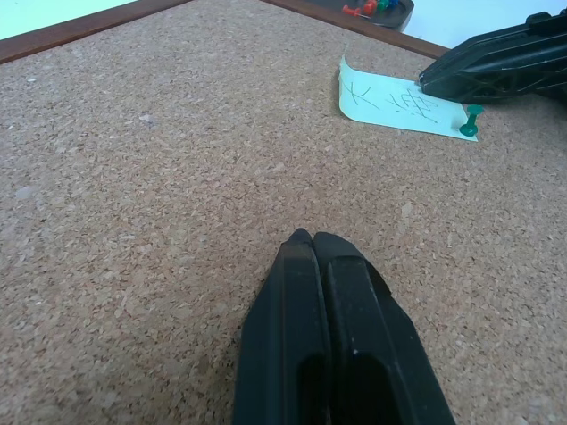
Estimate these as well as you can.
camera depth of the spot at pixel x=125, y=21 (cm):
20
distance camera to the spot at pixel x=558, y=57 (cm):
16
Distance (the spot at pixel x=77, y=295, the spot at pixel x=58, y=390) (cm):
2
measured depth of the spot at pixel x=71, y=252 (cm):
10
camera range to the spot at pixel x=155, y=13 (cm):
21
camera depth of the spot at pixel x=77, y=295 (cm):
9
